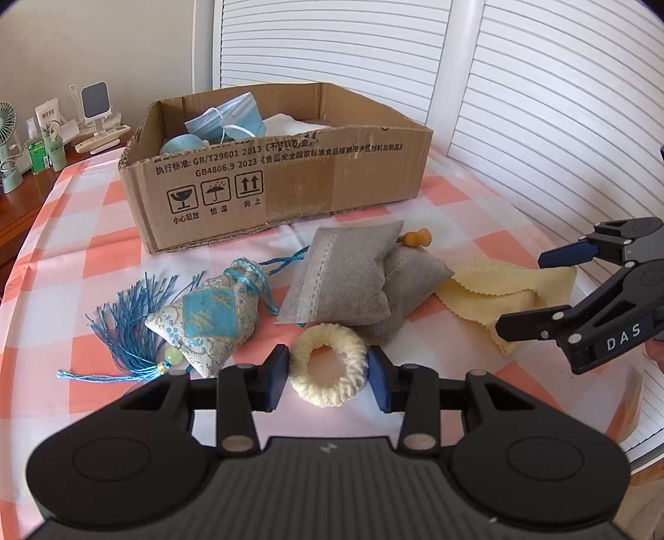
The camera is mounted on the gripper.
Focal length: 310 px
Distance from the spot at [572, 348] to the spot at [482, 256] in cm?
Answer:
approximately 15.3 centimetres
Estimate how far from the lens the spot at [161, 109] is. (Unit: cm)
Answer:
approximately 31.7 centimetres
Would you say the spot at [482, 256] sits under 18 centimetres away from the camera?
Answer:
no
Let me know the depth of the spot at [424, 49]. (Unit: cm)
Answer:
approximately 40.0 centimetres
